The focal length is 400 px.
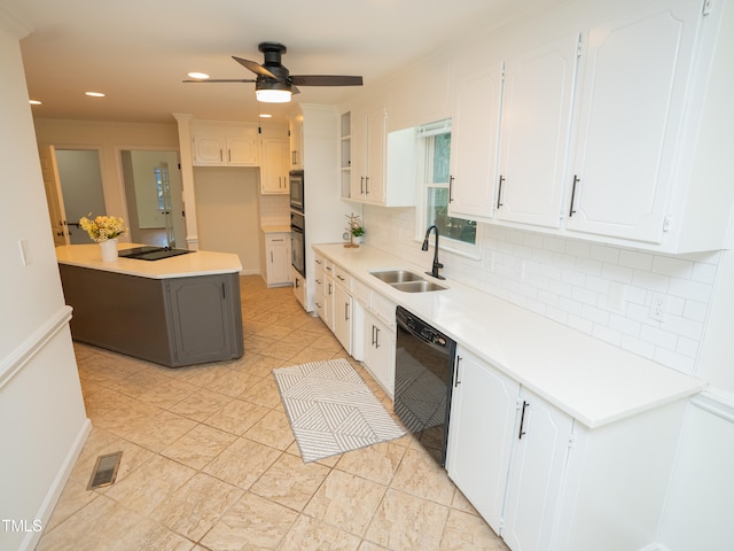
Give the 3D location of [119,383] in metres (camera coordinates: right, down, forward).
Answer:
(-2.05, 0.90, 3.28)

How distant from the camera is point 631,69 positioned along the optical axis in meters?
1.41

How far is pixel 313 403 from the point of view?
9.91 ft

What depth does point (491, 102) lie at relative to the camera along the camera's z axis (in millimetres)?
2105

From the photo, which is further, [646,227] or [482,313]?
[482,313]

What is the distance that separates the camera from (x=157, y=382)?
3.31 m

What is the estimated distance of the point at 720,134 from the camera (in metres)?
1.31

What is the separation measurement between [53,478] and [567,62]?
3189mm

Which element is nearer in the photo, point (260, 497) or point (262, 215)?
point (260, 497)

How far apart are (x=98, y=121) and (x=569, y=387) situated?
6.84 m

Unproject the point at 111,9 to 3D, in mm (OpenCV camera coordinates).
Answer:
(-1284, -1335, 1989)

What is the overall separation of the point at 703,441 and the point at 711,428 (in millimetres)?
72

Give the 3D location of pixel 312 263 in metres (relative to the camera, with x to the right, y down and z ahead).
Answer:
(-0.66, -0.15, 4.82)

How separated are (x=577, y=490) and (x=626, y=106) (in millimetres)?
1392

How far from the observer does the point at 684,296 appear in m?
1.59

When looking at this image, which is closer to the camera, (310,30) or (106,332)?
(310,30)

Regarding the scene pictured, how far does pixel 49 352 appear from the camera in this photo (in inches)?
87.0

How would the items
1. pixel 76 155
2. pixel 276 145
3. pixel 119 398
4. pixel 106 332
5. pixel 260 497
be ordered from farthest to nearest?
pixel 76 155 → pixel 276 145 → pixel 106 332 → pixel 119 398 → pixel 260 497

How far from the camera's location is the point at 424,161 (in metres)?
3.39

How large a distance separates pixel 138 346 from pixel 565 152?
12.2 feet

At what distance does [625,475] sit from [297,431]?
1893mm

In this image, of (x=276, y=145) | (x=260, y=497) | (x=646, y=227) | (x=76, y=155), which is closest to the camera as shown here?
(x=646, y=227)

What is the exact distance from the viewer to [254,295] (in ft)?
19.1
